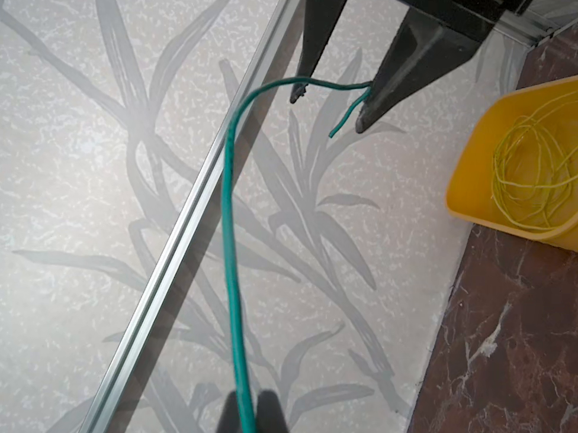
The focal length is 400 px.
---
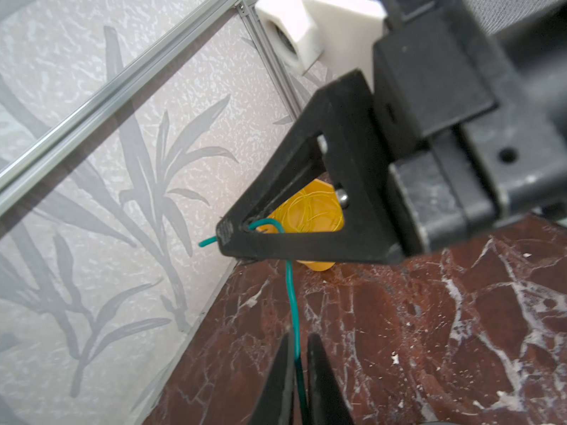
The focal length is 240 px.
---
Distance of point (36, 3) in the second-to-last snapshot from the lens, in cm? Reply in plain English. In camera coordinates, point (36, 3) in the second-to-last snapshot has a depth of 56.4 centimeters.
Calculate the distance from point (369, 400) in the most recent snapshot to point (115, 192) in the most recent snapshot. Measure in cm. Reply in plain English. The estimated distance from point (115, 192) in the most recent snapshot to point (369, 400) in the most recent snapshot is 51.5 centimeters.
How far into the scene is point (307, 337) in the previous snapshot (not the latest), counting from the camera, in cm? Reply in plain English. Looking through the camera, point (307, 337) in the previous snapshot (not the latest) is about 60.6 centimeters away.
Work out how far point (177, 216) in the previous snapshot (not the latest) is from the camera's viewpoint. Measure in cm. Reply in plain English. Point (177, 216) in the previous snapshot (not the latest) lies at roughly 58.4 centimeters from the camera.
